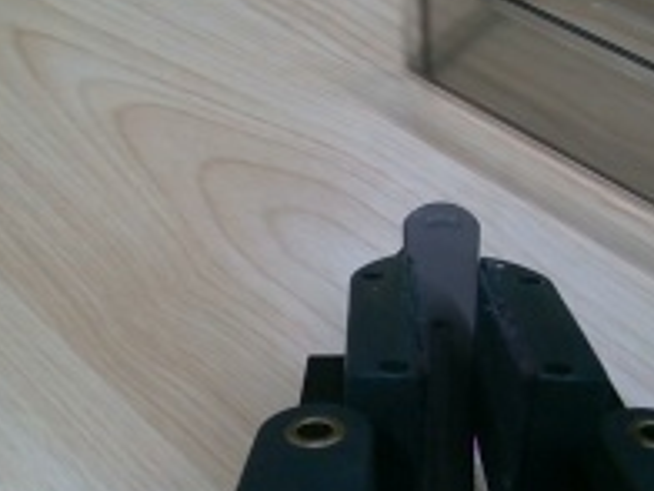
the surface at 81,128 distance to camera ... 0.175 m
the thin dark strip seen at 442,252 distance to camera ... 0.091 m
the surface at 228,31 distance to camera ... 0.191 m
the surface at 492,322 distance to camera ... 0.083 m
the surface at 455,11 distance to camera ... 0.149 m
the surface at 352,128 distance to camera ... 0.164 m
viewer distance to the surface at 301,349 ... 0.132 m
